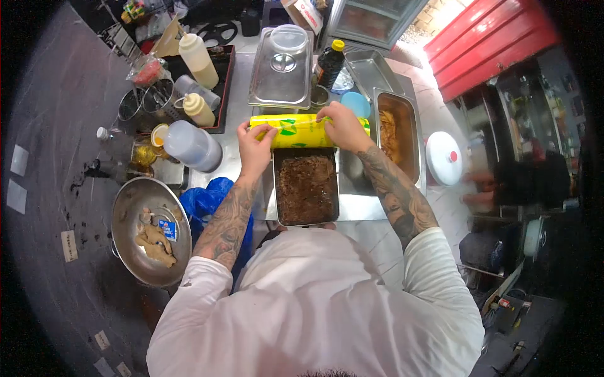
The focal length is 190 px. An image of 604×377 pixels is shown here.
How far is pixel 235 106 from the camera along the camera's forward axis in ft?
2.084

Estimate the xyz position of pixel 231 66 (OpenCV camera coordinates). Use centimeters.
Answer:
(-25.4, -41.9, 58.0)

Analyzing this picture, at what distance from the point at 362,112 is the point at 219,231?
523 mm

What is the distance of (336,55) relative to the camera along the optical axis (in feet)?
1.440

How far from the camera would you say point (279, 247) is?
0.390m

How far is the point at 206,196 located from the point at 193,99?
0.872 ft

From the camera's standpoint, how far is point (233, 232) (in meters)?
0.369

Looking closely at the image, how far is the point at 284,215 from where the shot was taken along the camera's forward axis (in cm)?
57.9

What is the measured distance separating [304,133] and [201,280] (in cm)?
39.8

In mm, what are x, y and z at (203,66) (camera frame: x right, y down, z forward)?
(-304, -359, 469)

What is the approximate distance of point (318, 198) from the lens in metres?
0.604

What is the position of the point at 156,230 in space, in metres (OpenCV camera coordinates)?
(-0.470, 0.162, 0.482)

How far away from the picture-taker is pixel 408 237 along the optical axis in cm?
33.3

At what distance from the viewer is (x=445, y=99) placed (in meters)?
1.636

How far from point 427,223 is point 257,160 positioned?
378 mm

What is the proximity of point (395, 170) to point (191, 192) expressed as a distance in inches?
18.73

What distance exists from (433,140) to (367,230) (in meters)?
0.901

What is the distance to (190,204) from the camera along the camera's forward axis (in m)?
0.432
